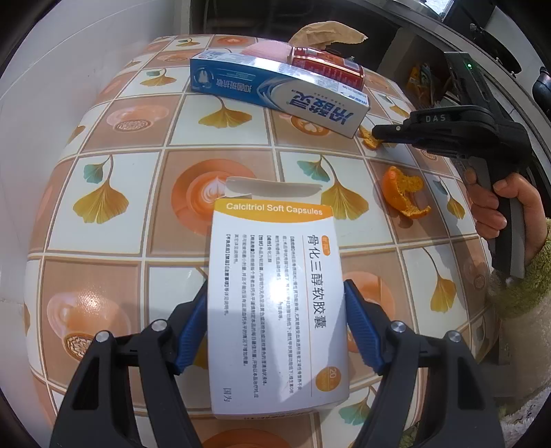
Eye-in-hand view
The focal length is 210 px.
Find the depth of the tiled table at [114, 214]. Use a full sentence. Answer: The z-distance from the camera to the tiled table at [114, 214] is 0.117 m.
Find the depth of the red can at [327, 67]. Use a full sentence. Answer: The z-distance from the camera to the red can at [327, 67] is 0.174 m.
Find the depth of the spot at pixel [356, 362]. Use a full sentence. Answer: The z-distance from the camera to the spot at pixel [356, 362] is 0.114 m.
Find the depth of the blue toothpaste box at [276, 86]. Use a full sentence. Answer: The z-distance from the camera to the blue toothpaste box at [276, 86] is 0.174 m.
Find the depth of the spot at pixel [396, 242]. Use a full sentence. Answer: The z-distance from the camera to the spot at pixel [396, 242] is 0.160 m.
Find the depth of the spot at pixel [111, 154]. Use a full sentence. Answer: The z-distance from the camera to the spot at pixel [111, 154] is 0.134 m.
